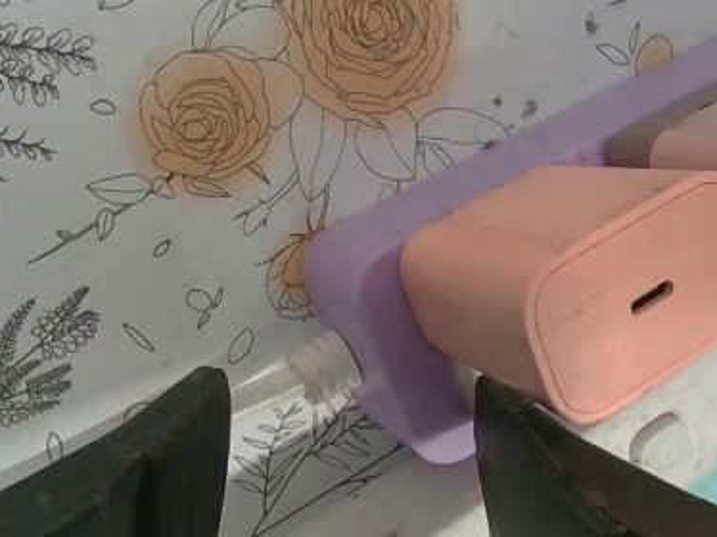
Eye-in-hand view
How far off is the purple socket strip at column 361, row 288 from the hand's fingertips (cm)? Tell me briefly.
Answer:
The fingertips are 2 cm from the purple socket strip at column 361, row 288.
